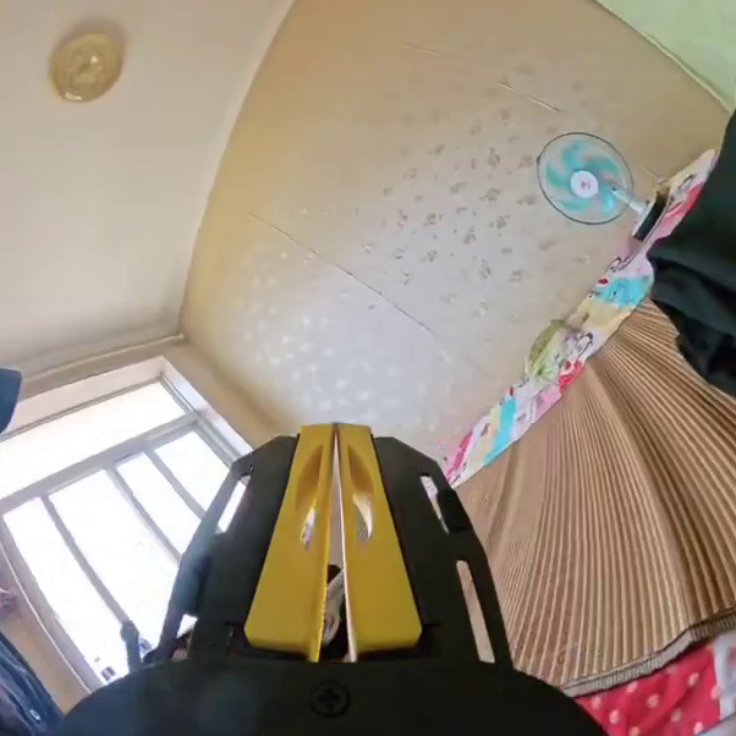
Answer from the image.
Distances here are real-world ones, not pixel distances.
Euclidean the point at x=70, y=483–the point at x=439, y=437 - 2.75 metres
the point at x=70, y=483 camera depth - 1.82 metres
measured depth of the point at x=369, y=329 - 2.30 metres
